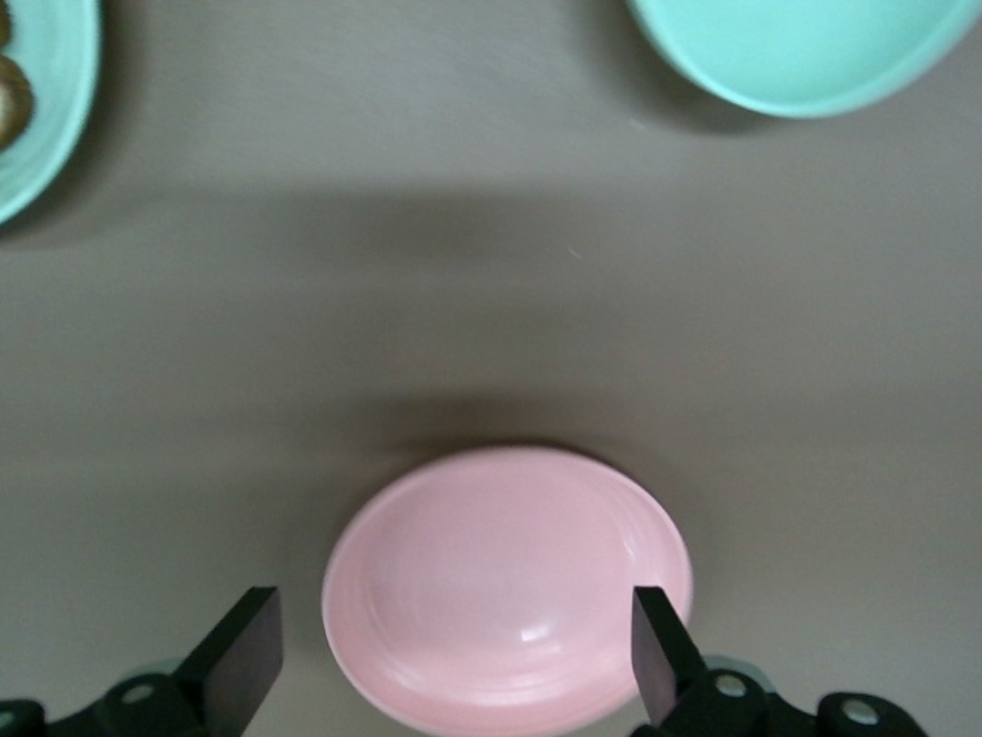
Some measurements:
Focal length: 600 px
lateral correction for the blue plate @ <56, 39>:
left
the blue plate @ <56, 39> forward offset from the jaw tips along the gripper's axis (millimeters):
74
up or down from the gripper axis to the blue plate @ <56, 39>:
up
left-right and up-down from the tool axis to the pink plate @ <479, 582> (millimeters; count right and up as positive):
1, -71
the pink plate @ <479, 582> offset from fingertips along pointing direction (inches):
6.7
